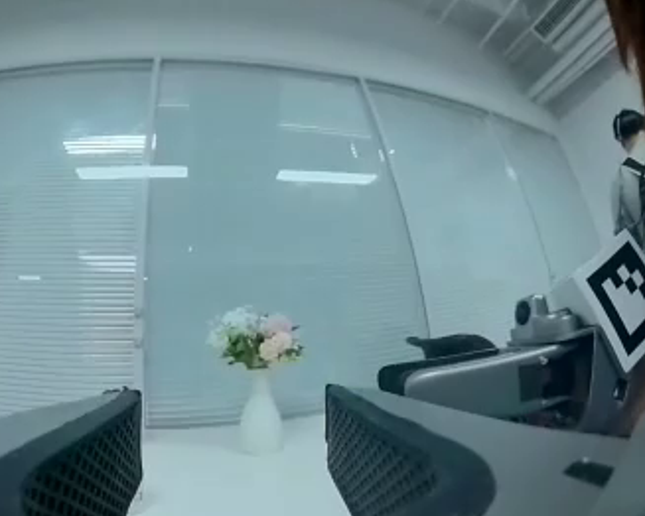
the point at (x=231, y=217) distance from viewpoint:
103.1 cm
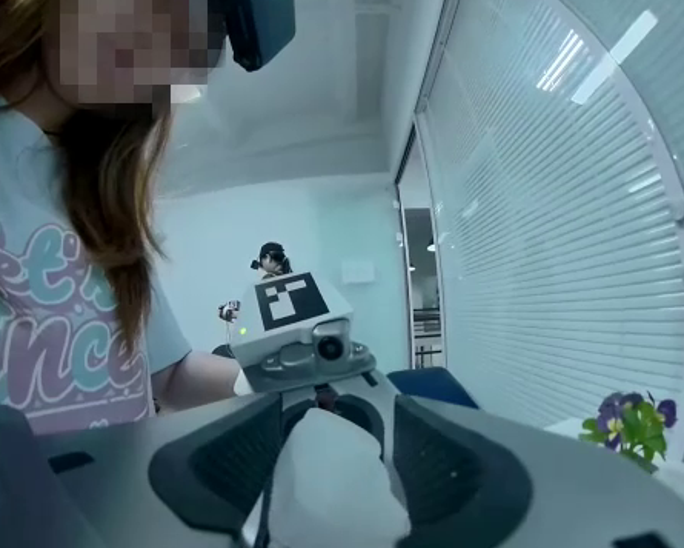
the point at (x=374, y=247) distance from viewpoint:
215.6 cm
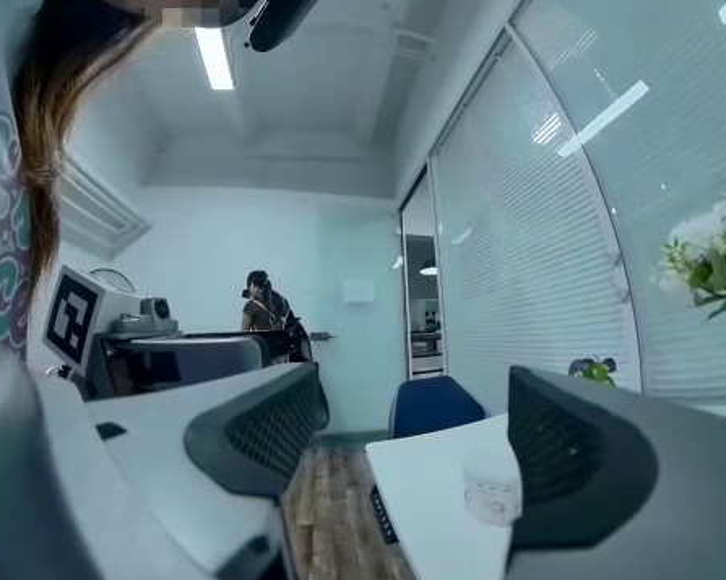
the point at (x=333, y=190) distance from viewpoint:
250.8 cm
